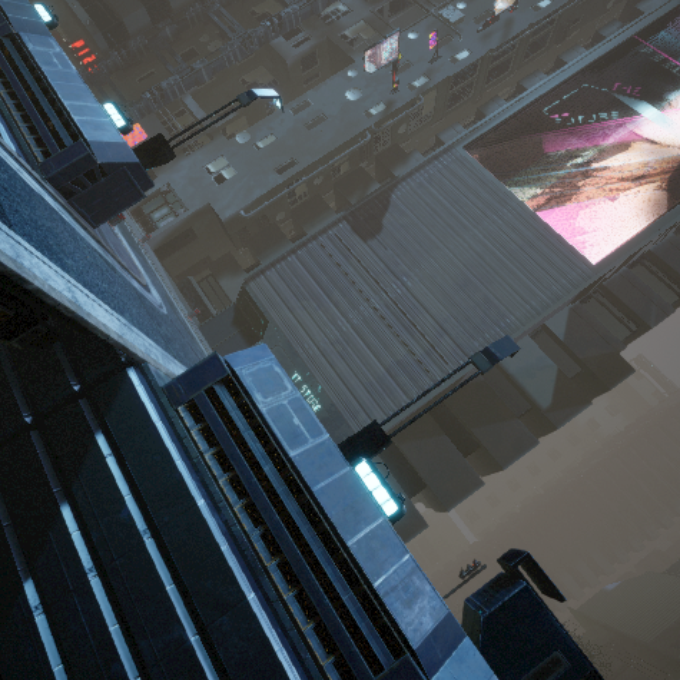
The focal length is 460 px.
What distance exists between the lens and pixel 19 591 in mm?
6502

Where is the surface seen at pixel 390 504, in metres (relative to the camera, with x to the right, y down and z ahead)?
(0.90, 3.06, 8.59)

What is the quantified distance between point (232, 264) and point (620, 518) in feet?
255

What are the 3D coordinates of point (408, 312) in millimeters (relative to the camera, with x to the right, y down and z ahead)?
(2851, -1154, 19776)

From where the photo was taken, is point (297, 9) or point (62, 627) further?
point (297, 9)

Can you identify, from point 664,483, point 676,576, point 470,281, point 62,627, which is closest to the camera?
point 62,627

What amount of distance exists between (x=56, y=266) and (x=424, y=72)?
85.4ft

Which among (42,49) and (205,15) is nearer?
(42,49)

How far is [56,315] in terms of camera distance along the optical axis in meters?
7.10

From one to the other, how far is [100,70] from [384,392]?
81.9 ft

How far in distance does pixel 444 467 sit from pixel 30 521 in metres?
16.7

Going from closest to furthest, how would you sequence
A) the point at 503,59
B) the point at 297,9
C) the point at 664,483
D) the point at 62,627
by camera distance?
1. the point at 62,627
2. the point at 297,9
3. the point at 503,59
4. the point at 664,483

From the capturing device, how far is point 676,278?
2316 centimetres

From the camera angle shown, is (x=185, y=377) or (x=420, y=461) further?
(x=420, y=461)

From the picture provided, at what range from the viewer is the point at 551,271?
20.0 metres

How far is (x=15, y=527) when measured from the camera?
6.95 meters

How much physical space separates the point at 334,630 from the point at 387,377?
41.7ft

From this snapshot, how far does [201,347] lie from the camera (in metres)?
17.7

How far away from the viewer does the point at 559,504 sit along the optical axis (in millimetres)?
76465

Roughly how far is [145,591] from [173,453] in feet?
6.49

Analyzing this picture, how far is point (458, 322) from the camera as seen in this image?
1948 cm

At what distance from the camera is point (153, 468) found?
7.04m

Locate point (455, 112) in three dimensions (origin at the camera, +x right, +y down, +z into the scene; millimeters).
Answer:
(7881, -15717, 32397)
